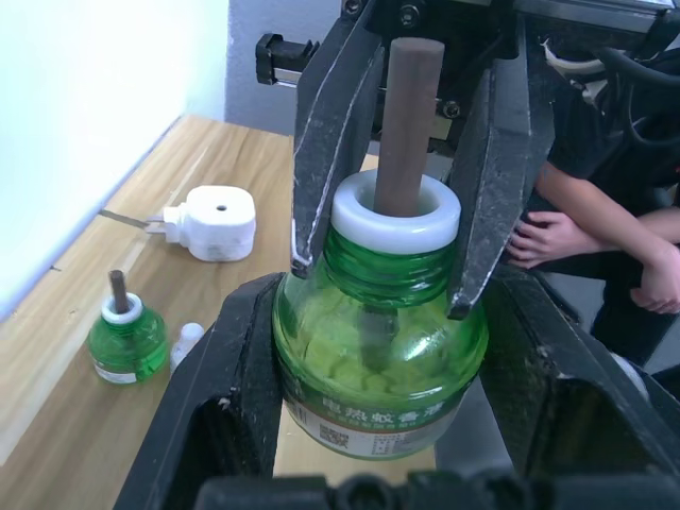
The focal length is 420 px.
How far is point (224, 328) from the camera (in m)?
0.069
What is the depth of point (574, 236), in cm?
75.9
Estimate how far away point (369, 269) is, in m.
0.069
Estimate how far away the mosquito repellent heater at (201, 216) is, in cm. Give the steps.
True span ≈ 5.9 cm
Edge pixels: (201, 186), (201, 259)
Apparent span = 259 − 186 = 73 px
Depth = focal length × true span ÷ apparent span = 420 × 5.9 ÷ 73 = 33.9 cm
